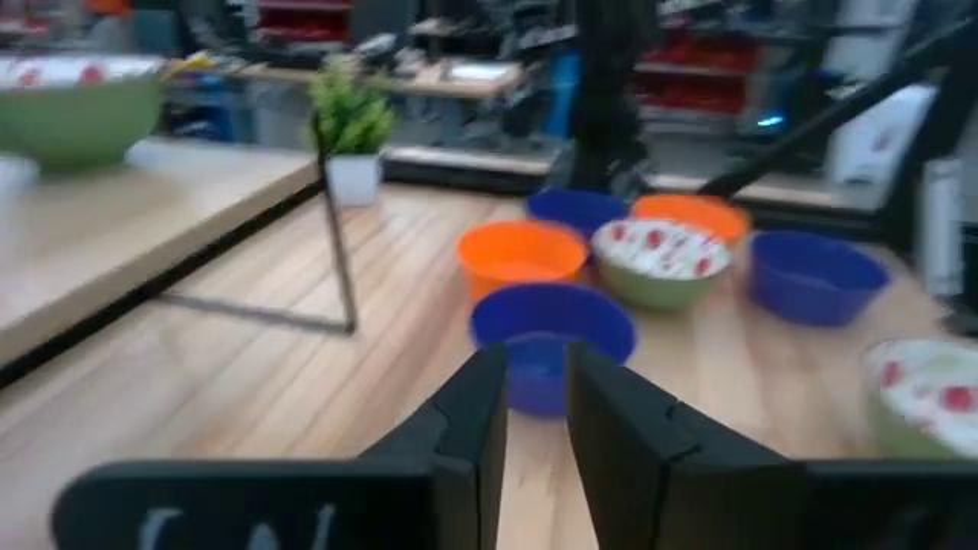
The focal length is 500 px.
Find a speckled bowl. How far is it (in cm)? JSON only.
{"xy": [922, 402], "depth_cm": 33.3}
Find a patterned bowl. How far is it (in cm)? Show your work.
Pixel: (663, 260)
Opposite edges: (598, 265), (728, 265)
Size in pixels = 728 − 598 = 130 px
Real size ≈ 11.6 cm
Depth = focal length × real size ÷ size in pixels = 500 × 11.6 ÷ 130 = 44.6 cm
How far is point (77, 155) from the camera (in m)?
0.29
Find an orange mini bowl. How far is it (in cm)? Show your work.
Pixel: (524, 251)
Opposite edges: (462, 265), (584, 242)
Size in pixels = √((584 − 462)² + (265 − 242)²) = 124 px
Real size ≈ 11.6 cm
Depth = focal length × real size ÷ size in pixels = 500 × 11.6 ÷ 124 = 46.8 cm
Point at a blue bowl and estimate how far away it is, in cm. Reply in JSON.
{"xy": [819, 287], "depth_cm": 41.3}
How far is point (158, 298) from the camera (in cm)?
45.2
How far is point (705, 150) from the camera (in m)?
3.26
